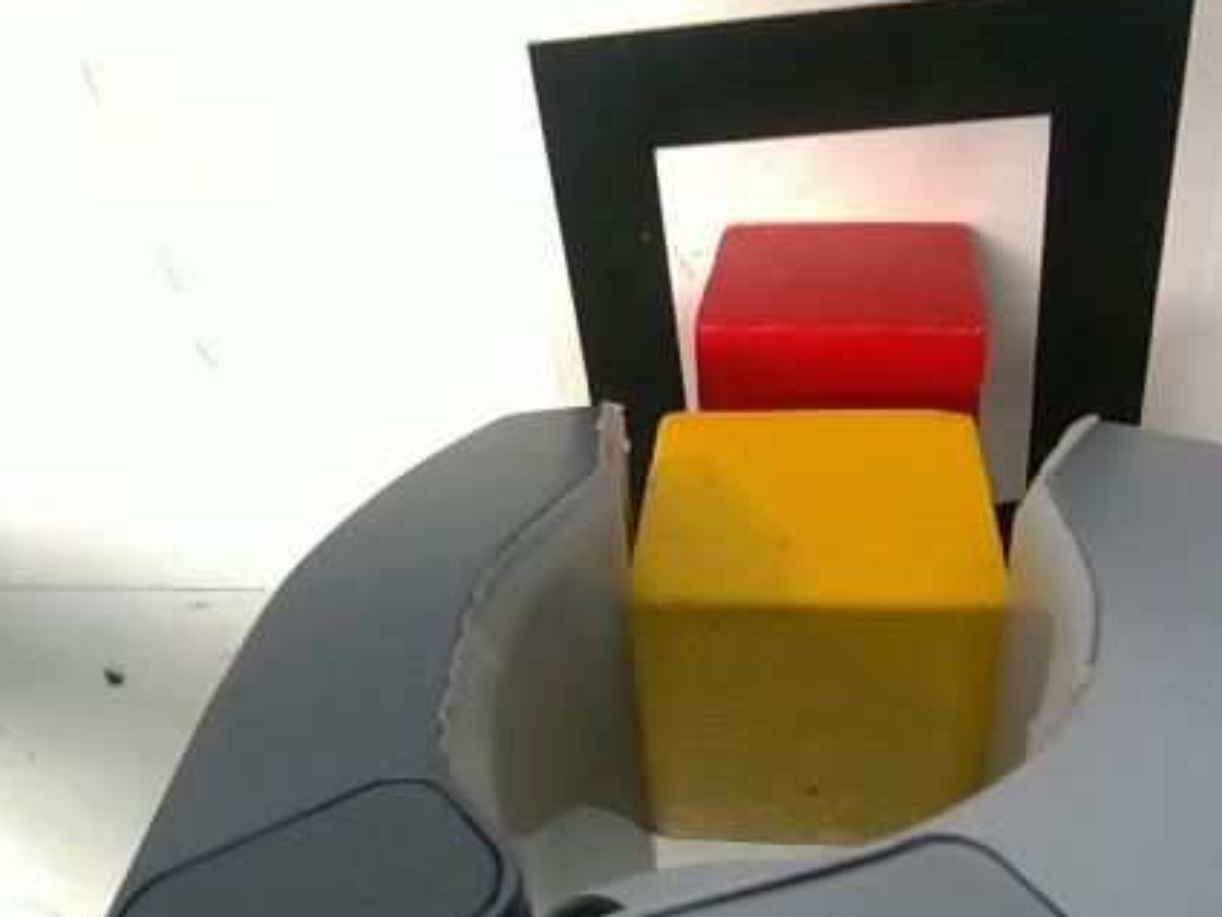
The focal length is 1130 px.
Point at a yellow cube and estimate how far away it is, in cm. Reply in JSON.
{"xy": [817, 581], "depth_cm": 12.0}
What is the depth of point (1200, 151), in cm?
16.8
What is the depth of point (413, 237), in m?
0.200
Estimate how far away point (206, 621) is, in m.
0.268
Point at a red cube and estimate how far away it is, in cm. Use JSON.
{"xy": [860, 318], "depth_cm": 15.4}
